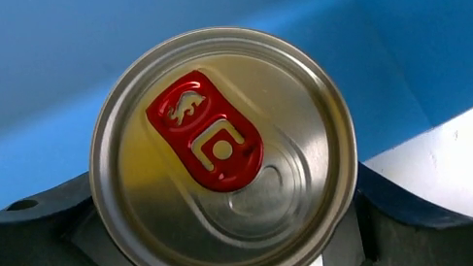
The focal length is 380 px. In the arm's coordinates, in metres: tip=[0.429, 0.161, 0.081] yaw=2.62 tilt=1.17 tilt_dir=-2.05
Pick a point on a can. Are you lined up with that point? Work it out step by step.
Can: at (223, 166)
Going straight down, the gripper lands at: (242, 136)
Error right in the image ≈ 0.008 m (measured parallel to the ground, though from here the point appears left of the landing spot)
Error up in the image ≈ -0.018 m
Image right, in the arm's axes = (cos(yaw), sin(yaw)) = (cos(2.62), sin(2.62)) = (-0.867, 0.498)
Image up, in the arm's axes = (-sin(yaw), cos(yaw)) = (-0.498, -0.867)
Move = error right * image right + error up * image up = 0.008 * (-0.867, 0.498) + (-0.018) * (-0.498, -0.867) = (0.002, 0.020) m
New position = tip + move = (0.429, 0.161) + (0.002, 0.020) = (0.431, 0.181) m
Length of the move = sqrt(0.002^2 + 0.020^2) = 0.02010 m
Lined up (within 0.02 m)? 0.02010 >= 0.02, so no
